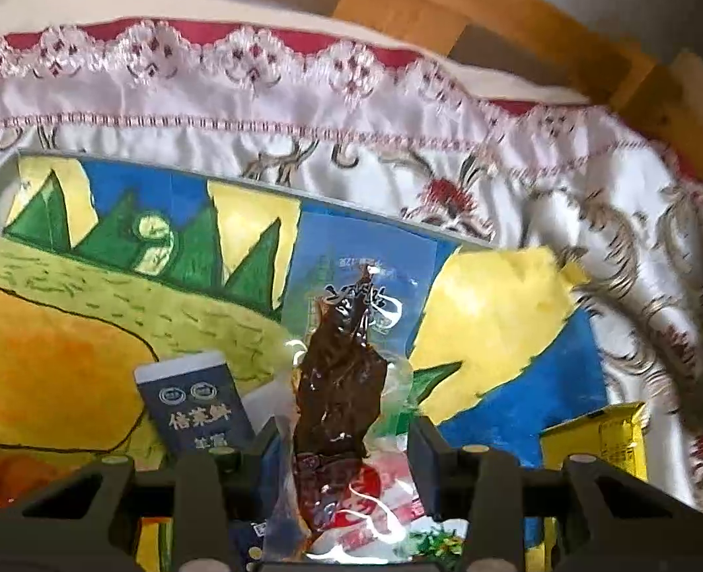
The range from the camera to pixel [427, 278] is 29.7 cm.
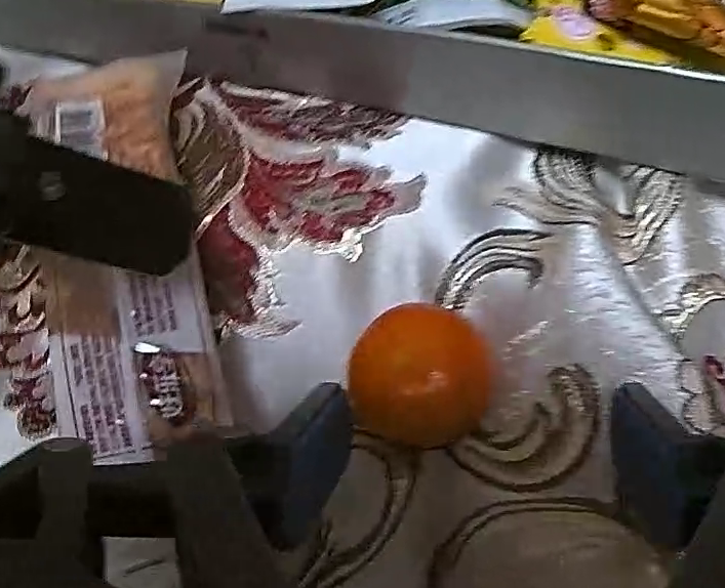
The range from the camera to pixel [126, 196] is 13.5 cm.
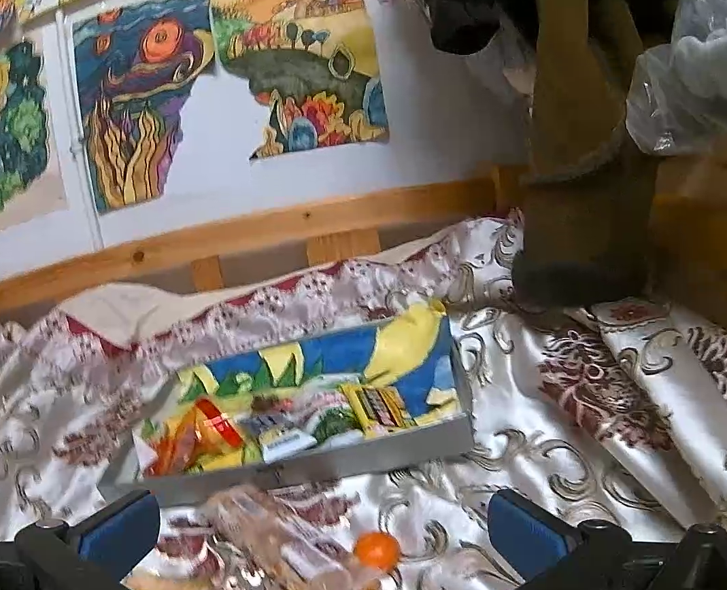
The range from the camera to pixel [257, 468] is 39.1 cm.
